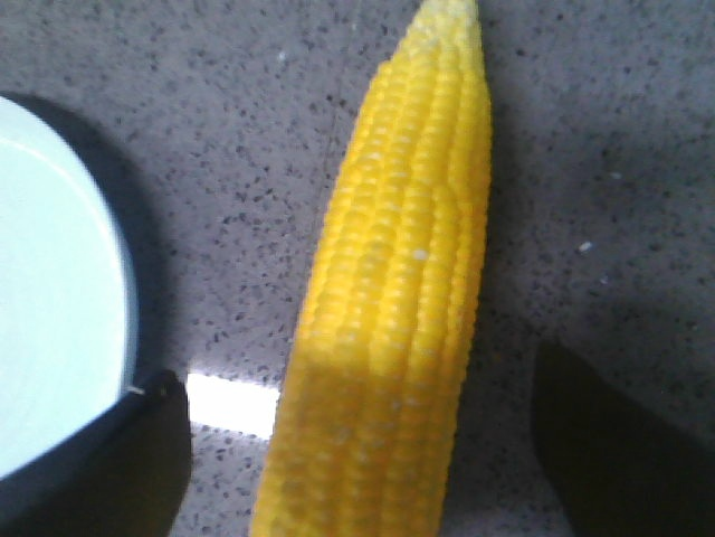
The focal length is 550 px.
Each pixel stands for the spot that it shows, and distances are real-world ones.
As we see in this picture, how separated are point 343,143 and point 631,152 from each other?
9.4cm

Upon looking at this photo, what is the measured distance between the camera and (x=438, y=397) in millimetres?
135

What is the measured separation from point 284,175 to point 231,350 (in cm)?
6.4

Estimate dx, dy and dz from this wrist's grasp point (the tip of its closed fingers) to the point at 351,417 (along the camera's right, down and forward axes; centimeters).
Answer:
(-0.4, 0.6, 1.4)

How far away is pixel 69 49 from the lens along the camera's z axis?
0.716 ft

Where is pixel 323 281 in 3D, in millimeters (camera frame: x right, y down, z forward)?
(-8, 7, 146)

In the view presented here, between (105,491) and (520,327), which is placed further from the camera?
(520,327)

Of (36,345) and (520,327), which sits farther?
(36,345)

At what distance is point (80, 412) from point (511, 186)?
164mm

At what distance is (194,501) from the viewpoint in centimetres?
18.5

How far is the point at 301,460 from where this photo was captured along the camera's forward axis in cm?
13.2

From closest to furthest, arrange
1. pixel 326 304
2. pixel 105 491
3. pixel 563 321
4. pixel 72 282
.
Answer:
pixel 105 491, pixel 326 304, pixel 563 321, pixel 72 282

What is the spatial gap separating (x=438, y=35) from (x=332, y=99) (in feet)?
0.17

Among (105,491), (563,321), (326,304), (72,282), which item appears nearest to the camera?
(105,491)

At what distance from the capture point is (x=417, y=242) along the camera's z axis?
139 mm

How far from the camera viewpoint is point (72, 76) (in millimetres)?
216

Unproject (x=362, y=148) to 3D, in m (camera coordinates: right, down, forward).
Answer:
(0.002, -0.030, 0.153)

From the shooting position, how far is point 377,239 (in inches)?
5.51

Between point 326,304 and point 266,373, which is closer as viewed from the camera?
point 326,304

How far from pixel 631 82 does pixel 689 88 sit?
0.057 ft

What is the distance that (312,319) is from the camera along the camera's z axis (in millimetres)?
144

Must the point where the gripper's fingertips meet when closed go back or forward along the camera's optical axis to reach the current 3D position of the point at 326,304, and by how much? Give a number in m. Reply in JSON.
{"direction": "forward", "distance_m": 0.025}

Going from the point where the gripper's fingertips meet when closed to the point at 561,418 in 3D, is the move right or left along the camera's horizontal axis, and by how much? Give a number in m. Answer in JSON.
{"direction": "right", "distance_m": 0.036}

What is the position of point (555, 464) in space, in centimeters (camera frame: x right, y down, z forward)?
(3.9, 4.1, 10.8)

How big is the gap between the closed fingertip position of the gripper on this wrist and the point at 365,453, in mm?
19

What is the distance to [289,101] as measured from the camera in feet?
0.65
